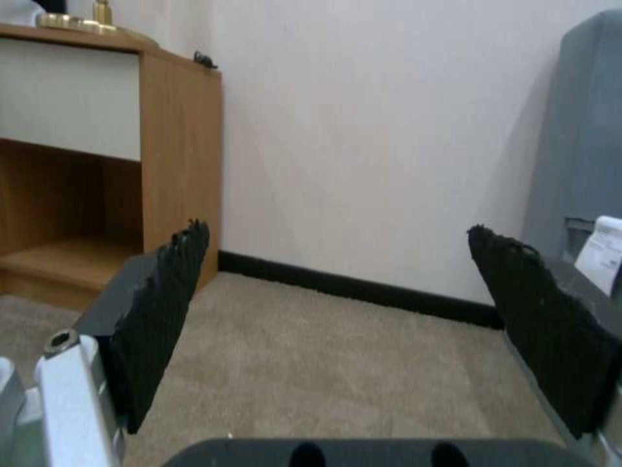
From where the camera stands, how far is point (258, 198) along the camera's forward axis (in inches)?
36.51

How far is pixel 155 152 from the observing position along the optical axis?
0.632 meters

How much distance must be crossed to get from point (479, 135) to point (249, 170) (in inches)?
24.47

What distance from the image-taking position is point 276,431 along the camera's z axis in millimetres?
509

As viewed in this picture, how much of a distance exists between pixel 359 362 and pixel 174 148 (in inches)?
21.10

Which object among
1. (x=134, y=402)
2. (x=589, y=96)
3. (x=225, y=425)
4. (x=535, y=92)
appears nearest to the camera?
(x=134, y=402)

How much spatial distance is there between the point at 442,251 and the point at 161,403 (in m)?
0.716

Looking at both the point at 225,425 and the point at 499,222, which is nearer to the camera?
the point at 225,425

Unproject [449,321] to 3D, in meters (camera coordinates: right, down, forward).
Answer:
(0.381, 0.182, 0.870)

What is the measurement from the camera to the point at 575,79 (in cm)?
65.1

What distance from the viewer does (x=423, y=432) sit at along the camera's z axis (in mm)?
544

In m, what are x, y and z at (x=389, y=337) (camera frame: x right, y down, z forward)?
(0.191, 0.191, 0.773)

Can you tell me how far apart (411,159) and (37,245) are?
0.967 metres

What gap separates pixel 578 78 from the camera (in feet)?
2.116

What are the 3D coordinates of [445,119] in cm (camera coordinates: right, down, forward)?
(34.2, -21.9, 80.5)

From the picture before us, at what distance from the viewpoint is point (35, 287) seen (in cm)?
72.1

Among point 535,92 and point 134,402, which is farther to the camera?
point 535,92

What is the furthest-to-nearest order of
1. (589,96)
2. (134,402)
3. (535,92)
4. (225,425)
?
(535,92), (589,96), (225,425), (134,402)

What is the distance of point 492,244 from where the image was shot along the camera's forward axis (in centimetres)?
10.8

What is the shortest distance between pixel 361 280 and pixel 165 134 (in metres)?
0.574

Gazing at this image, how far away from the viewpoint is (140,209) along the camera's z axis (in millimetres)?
966

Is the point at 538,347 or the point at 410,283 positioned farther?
the point at 410,283

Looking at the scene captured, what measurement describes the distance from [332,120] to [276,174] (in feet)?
0.639
